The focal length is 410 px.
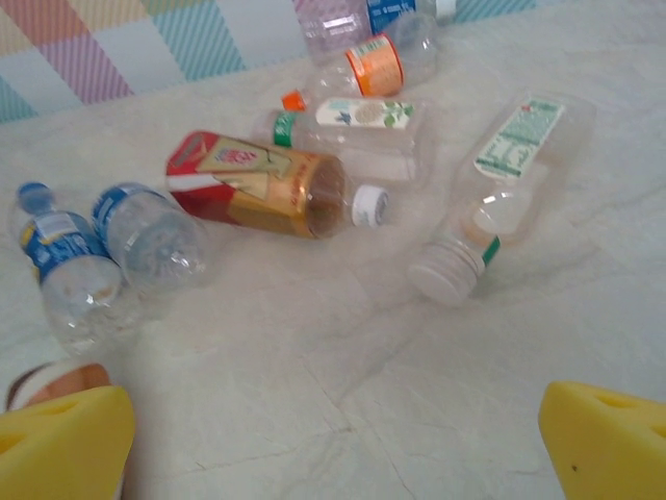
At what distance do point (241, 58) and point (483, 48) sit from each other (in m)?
0.295

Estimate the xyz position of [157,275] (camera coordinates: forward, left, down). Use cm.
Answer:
(29.8, 12.5, 1.8)

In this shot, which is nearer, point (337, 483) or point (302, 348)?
point (337, 483)

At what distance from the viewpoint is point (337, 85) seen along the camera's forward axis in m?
0.371

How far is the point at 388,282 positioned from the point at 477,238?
0.072 metres

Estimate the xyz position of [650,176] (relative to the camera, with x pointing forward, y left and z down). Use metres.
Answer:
(0.290, -0.231, -0.054)

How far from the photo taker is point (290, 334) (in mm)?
293

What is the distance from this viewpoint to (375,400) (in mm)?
253

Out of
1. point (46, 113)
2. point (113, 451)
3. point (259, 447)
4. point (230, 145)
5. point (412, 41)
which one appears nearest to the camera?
point (113, 451)

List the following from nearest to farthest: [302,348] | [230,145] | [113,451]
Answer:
1. [113,451]
2. [302,348]
3. [230,145]

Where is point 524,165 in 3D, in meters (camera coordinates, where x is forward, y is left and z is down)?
(0.250, -0.121, -0.053)

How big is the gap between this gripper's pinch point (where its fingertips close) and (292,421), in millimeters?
183

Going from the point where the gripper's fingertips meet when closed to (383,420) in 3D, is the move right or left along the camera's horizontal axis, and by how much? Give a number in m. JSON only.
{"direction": "right", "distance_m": 0.032}

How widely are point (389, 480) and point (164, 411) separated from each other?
0.160 meters

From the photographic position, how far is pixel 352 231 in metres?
0.331

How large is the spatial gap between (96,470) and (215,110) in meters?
0.459

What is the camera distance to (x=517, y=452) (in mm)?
219

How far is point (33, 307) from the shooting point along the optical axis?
1.235 ft

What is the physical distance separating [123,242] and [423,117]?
23.8 centimetres

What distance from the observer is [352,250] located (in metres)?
0.320

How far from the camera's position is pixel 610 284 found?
10.05 inches

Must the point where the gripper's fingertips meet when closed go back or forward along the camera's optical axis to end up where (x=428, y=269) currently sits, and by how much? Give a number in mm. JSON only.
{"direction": "forward", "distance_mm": 150}

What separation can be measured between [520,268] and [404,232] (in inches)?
3.41

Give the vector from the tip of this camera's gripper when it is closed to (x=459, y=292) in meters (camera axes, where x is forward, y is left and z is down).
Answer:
(0.149, -0.076, -0.011)

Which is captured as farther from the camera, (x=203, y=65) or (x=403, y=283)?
(x=203, y=65)

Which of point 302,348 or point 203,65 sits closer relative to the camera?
point 302,348

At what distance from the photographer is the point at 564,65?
14.72 inches
